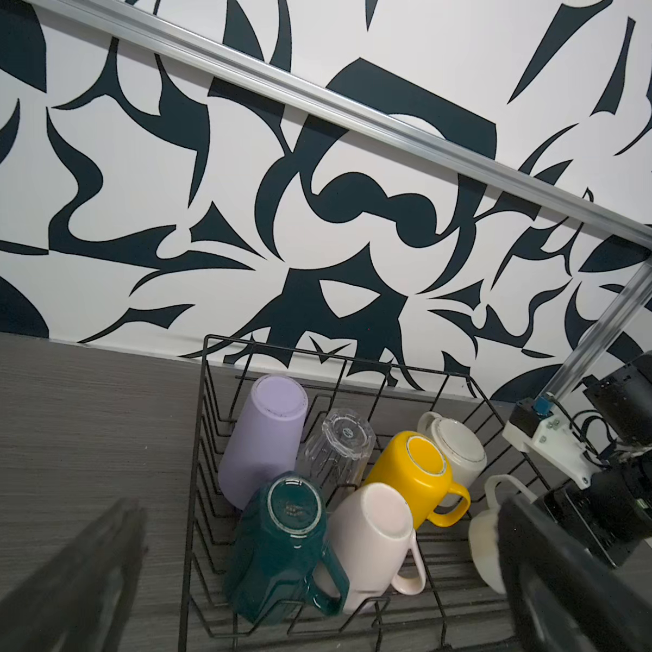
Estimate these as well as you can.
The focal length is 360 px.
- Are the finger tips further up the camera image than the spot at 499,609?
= yes
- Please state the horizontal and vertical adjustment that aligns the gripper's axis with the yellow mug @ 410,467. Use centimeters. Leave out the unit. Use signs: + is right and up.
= 10.7, -23.7
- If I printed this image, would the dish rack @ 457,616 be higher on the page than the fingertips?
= no
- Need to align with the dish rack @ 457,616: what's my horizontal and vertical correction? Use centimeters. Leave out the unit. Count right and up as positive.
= 15.7, -37.5
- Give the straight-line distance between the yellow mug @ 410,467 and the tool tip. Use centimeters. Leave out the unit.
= 34.5
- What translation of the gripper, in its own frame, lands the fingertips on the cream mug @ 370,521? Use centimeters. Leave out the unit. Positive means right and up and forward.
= 5.0, -21.4, 15.0
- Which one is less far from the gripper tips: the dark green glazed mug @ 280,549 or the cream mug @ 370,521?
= dark green glazed mug
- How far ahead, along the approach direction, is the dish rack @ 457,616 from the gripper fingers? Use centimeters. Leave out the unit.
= 15.5
